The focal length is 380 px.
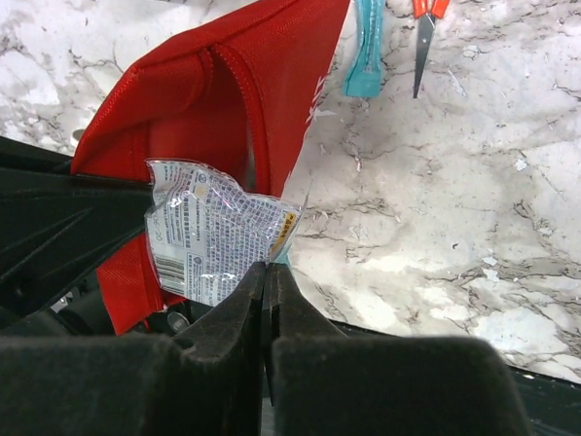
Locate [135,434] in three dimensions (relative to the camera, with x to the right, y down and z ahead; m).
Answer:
(-0.012, 0.017, 0.029)

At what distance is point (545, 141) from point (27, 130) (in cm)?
47.0

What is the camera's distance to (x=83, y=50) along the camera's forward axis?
33.3 cm

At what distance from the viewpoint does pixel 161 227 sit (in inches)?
6.24

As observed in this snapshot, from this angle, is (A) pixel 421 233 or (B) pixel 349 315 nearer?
(A) pixel 421 233

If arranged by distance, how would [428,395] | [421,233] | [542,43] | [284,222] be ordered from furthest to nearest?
1. [421,233]
2. [542,43]
3. [284,222]
4. [428,395]

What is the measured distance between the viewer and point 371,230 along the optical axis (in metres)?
0.287

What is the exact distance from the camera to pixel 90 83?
344mm

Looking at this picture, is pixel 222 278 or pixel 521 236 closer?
pixel 222 278

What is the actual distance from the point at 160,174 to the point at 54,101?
0.977 feet

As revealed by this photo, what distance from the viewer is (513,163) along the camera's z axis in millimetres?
232

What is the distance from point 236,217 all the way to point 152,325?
1.146 feet

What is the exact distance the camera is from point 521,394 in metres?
0.288

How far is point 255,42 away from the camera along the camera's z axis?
0.128 m

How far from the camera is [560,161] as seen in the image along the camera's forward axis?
8.73 inches

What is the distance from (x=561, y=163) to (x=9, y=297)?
0.285 metres

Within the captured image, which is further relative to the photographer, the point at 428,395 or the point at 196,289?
the point at 196,289

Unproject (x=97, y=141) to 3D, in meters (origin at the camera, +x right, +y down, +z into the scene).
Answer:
(-0.072, -0.029, 0.143)

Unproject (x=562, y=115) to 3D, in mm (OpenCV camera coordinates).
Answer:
(152, -57, 213)

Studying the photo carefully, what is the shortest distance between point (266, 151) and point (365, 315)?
0.222m

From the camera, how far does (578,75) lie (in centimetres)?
20.4

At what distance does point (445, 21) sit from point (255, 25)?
0.141 meters

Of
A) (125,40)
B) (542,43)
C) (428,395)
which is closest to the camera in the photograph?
(428,395)
